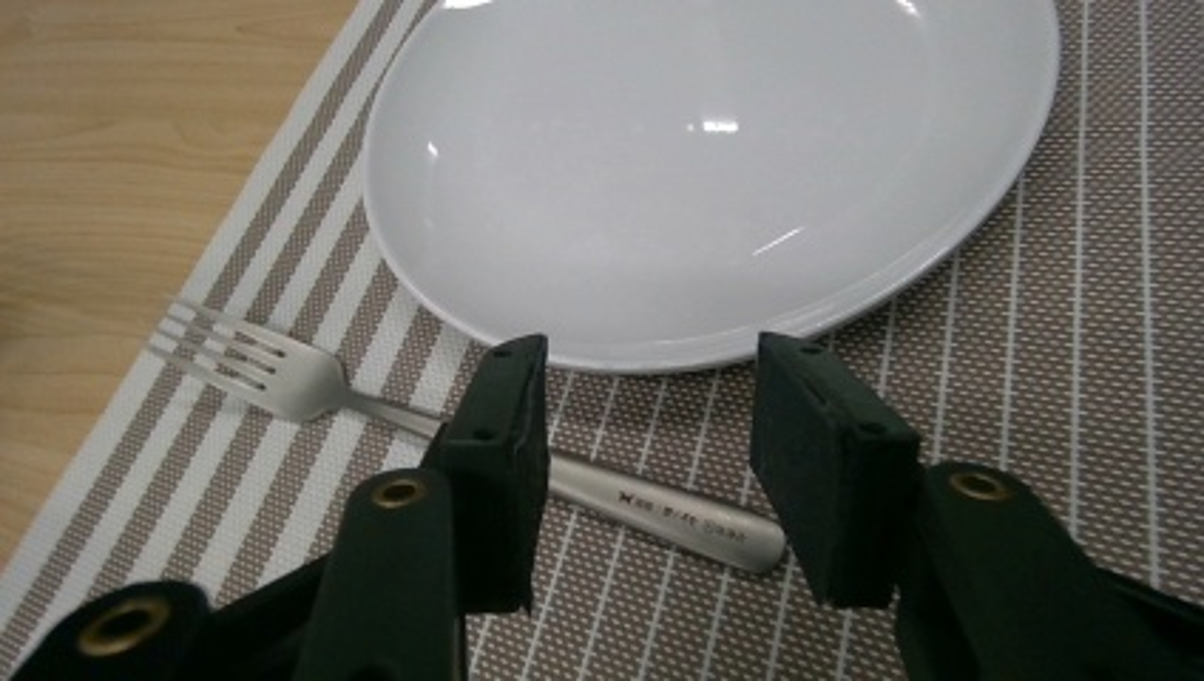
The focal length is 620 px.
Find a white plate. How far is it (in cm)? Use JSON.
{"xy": [711, 171], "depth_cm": 18.3}
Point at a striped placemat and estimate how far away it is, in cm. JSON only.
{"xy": [1049, 427], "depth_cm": 13.2}
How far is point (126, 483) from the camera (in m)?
0.193
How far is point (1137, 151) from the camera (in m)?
0.153
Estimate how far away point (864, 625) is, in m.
0.124
